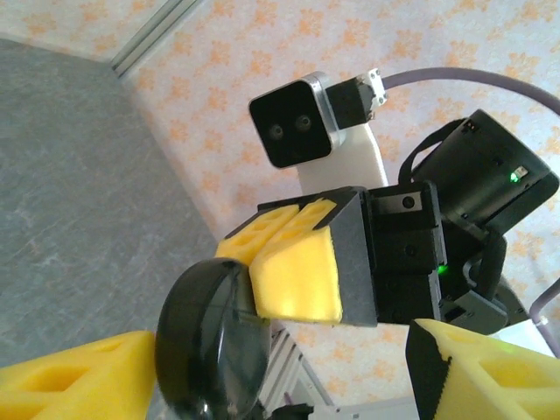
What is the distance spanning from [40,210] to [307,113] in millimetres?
447

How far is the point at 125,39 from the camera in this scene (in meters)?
0.75

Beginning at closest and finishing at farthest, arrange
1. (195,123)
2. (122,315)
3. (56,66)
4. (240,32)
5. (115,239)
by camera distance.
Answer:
(122,315) → (115,239) → (56,66) → (240,32) → (195,123)

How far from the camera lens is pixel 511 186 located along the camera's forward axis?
20.4 cm

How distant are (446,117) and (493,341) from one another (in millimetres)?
644

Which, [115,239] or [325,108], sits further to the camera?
[115,239]

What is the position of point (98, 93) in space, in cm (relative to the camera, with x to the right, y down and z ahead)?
(-35.5, -23.5, 68.3)

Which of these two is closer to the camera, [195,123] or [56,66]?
[56,66]

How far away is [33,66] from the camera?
57.9 centimetres

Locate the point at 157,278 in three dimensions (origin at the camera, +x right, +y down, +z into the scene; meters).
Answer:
(-0.198, 0.113, 0.573)

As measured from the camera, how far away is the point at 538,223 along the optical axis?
61.5 cm

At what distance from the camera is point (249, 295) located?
0.359 feet

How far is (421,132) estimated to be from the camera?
647mm

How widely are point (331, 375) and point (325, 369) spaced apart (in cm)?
1.9

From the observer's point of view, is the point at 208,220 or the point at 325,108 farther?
the point at 208,220

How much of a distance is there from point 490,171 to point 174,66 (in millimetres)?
735

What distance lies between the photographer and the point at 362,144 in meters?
0.18

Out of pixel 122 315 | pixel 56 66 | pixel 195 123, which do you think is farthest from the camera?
pixel 195 123

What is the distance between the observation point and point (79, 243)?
486 mm

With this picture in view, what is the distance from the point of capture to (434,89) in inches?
24.56

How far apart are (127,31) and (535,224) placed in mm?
891

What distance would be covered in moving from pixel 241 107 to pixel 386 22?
0.32 m

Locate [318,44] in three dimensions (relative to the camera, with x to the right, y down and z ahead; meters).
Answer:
(0.082, -0.324, 0.666)
